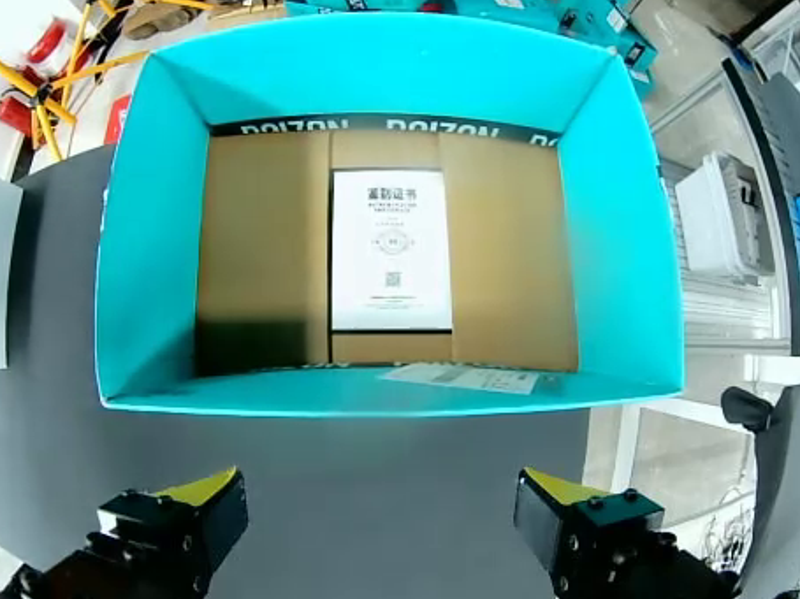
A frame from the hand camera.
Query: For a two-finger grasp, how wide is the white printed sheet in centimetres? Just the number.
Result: 11.2
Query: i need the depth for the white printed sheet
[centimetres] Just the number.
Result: 34.7
